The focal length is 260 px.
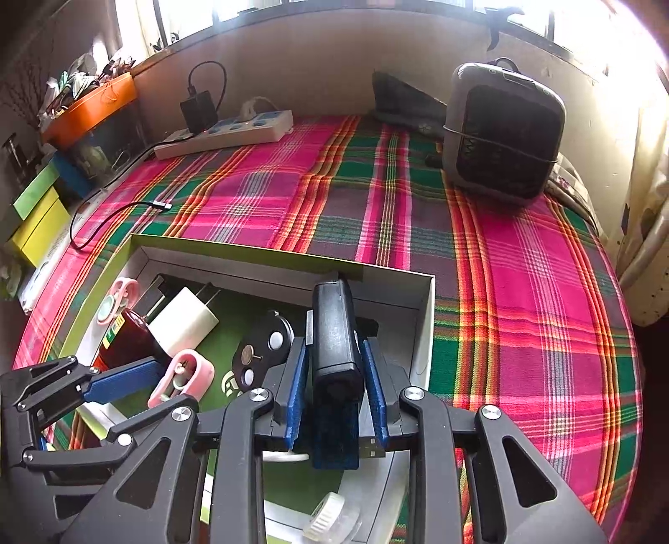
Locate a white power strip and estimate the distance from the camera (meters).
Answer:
(228, 132), 0.311 meters

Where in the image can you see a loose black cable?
(121, 209)

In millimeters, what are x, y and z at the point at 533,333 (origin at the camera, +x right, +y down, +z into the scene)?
(139, 36, 136)

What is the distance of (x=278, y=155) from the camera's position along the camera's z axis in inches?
11.40

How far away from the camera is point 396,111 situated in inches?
12.43

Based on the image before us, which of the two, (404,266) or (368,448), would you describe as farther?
(404,266)

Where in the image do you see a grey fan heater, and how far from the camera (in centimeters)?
[504,132], 15.8 centimeters

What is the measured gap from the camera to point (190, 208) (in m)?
0.237

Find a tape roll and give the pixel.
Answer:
(332,517)

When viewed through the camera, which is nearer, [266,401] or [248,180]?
[266,401]

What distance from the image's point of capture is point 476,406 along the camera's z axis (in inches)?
4.56

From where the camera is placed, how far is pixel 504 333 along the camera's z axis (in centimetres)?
14.0

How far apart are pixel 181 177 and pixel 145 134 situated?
34.4cm

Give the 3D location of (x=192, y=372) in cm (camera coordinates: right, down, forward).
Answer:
(-8.3, 5.4, 12.9)

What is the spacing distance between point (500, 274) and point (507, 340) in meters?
0.054

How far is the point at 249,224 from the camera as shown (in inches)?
8.38

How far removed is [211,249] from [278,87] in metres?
0.355

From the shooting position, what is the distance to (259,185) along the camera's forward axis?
0.797 feet

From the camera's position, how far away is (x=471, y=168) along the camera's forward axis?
20.0cm

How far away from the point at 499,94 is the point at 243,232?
0.253 m
